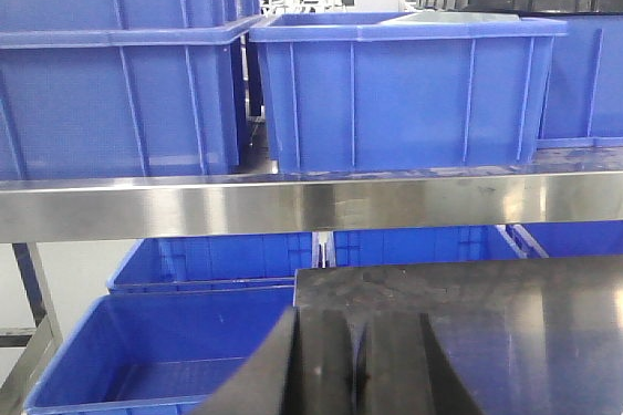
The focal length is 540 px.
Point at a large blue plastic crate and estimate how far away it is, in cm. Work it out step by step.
Position in the image: (106, 102)
Endpoints: (128, 30), (132, 175)
Size in pixels = sqrt((132 - 128)^2 + (175 - 30)^2) = 145 px
Actual size ≈ 16.0 cm
Distance = focal length * actual size / size in pixels = 540 * 16.0 / 145 = 59.6 cm
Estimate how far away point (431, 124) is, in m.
0.64
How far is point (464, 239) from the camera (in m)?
1.42
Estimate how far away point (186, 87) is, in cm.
60.0
